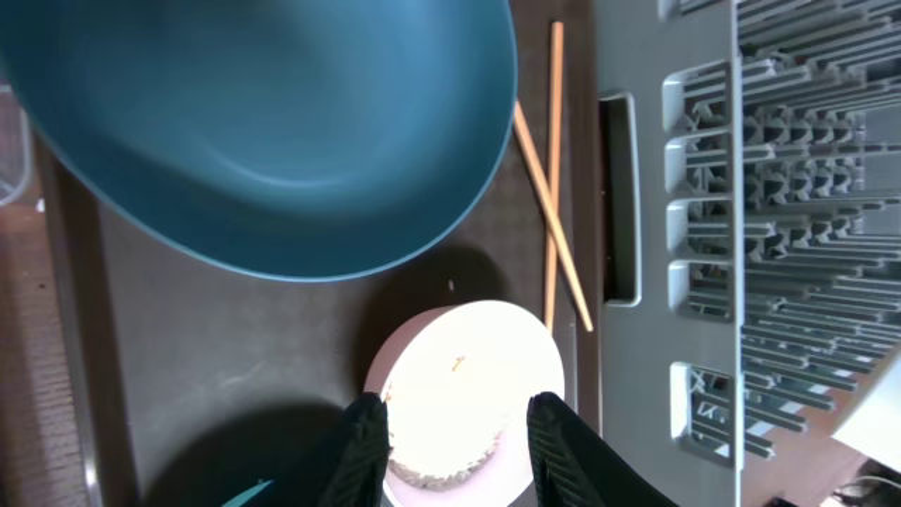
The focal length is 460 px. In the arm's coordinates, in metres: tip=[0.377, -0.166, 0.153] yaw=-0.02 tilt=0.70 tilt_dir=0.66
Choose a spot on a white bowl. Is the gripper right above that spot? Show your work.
White bowl: at (493, 328)
Going straight down, the gripper lands at: (279, 310)
Error right in the picture ≈ 0.113 m
Error up in the picture ≈ -0.017 m
Picture right, in the arm's axes = (cos(yaw), sin(yaw)) = (cos(-0.02), sin(-0.02)) = (1.000, -0.020)
Picture up, in the arm's axes = (-sin(yaw), cos(yaw)) = (0.020, 1.000)
Move = error right × picture right + error up × picture up = 0.113 × (1.000, -0.020) + (-0.017) × (0.020, 1.000) = (0.113, -0.019) m
New position = tip + move = (0.377, -0.166) + (0.113, -0.019) = (0.490, -0.185) m
Distance to move = √(0.113² + (-0.019)²) = 0.115 m
Lined up (within 0.02 m)? 0.115 ≥ 0.02, so no
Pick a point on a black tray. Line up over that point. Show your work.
Black tray: at (220, 357)
Going straight down, the gripper lands at: (279, 310)
Error right in the picture ≈ -0.027 m
Error up in the picture ≈ -0.021 m
Picture right, in the arm's axes = (cos(yaw), sin(yaw)) = (cos(-0.02), sin(-0.02)) = (1.000, -0.020)
Picture up, in the arm's axes = (-sin(yaw), cos(yaw)) = (0.020, 1.000)
Move = error right × picture right + error up × picture up = -0.027 × (1.000, -0.020) + (-0.021) × (0.020, 1.000) = (-0.027, -0.020) m
New position = tip + move = (0.377, -0.166) + (-0.027, -0.020) = (0.350, -0.186) m
Distance to move = √((-0.027)² + (-0.020)²) = 0.034 m
Already lined up (within 0.02 m)? 0.034 ≥ 0.02, so no
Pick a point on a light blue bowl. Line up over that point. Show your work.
Light blue bowl: at (283, 127)
Going straight down, the gripper lands at: (279, 310)
Error right in the picture ≈ 0.002 m
Error up in the picture ≈ 0.089 m
Picture right, in the arm's axes = (cos(yaw), sin(yaw)) = (cos(-0.02), sin(-0.02)) = (1.000, -0.020)
Picture up, in the arm's axes = (-sin(yaw), cos(yaw)) = (0.020, 1.000)
Move = error right × picture right + error up × picture up = 0.002 × (1.000, -0.020) + 0.089 × (0.020, 1.000) = (0.004, 0.089) m
New position = tip + move = (0.377, -0.166) + (0.004, 0.089) = (0.381, -0.077) m
Distance to move = √(0.004² + 0.089²) = 0.089 m
Already lined up (within 0.02 m)? 0.089 ≥ 0.02, so no
